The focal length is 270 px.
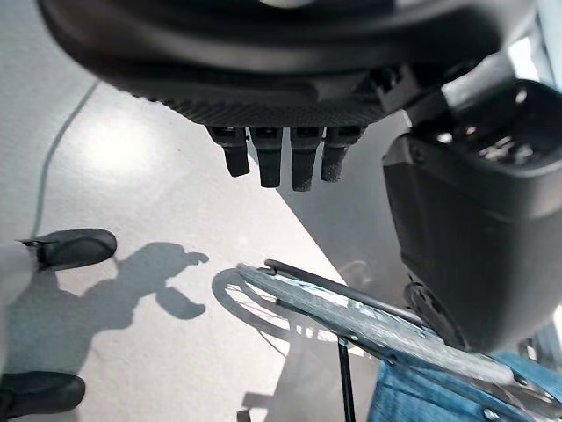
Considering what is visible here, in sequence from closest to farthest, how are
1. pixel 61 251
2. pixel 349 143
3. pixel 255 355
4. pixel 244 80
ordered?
1. pixel 244 80
2. pixel 349 143
3. pixel 61 251
4. pixel 255 355

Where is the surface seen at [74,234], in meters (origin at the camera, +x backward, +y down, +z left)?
(-0.492, 0.025, 0.404)

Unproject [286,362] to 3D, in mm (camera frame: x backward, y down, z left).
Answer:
(-695, 369, 17)

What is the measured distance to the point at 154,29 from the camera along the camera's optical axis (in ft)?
0.149

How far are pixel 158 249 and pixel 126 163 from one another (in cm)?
18.7

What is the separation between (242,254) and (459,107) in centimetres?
61.7

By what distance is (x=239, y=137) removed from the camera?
12.9cm

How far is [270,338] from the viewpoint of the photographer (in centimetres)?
67.1

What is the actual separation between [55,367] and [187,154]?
0.476 m

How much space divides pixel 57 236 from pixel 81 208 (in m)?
0.062

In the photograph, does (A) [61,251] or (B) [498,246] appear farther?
(A) [61,251]

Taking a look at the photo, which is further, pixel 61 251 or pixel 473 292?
pixel 61 251

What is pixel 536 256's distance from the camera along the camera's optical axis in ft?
0.190

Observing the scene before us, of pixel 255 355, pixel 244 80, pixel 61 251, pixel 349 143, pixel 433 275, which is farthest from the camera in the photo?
pixel 255 355

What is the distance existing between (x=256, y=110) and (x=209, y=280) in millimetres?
593

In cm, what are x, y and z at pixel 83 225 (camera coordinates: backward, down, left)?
(-51.5, 0.9, 40.4)

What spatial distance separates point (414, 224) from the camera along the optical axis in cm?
7.4

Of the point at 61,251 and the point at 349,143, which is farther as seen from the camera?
the point at 61,251

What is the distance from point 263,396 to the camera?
663 mm

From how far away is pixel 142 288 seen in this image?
554 mm

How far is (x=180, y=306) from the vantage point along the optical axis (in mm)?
581

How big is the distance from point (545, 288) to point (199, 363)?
0.664m

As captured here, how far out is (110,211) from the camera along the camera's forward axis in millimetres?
535
